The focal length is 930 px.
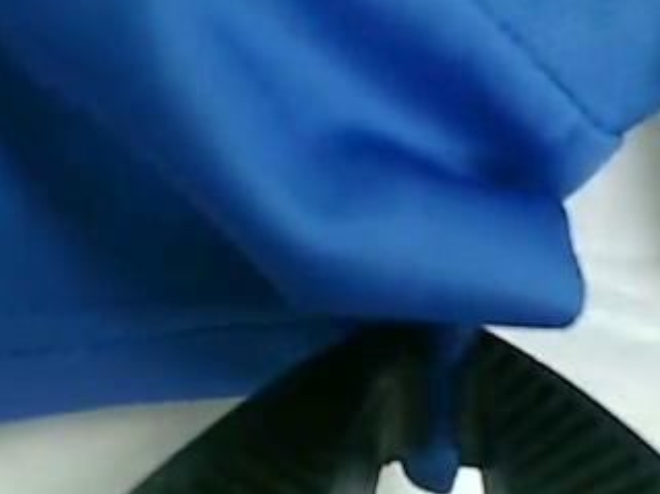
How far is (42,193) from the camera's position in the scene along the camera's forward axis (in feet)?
0.39

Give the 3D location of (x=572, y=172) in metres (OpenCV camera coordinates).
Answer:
(0.029, -0.009, 0.110)

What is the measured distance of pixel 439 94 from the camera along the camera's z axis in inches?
4.12

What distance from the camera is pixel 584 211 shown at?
0.442ft

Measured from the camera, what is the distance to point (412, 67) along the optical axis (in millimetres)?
103

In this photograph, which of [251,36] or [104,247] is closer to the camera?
[251,36]

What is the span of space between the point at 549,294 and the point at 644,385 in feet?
0.13

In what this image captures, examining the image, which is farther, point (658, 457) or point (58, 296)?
point (58, 296)

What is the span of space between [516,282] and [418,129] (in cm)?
2.1

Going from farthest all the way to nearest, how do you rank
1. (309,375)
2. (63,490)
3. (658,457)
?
1. (63,490)
2. (309,375)
3. (658,457)

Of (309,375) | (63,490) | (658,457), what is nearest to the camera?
(658,457)

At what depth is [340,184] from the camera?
0.333ft

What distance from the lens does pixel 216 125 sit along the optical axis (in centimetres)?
9.7

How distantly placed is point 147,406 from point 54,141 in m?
0.04

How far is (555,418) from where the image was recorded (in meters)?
0.11

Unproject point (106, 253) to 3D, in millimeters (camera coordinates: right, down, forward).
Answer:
(-27, 1, 122)

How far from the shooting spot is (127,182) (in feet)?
0.38

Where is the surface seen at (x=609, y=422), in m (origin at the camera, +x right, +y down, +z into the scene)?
(0.032, 0.020, 0.104)

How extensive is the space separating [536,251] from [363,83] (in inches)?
1.09

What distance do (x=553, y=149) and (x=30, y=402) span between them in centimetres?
7.6

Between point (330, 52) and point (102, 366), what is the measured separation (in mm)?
53

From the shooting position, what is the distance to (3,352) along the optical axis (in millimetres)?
125
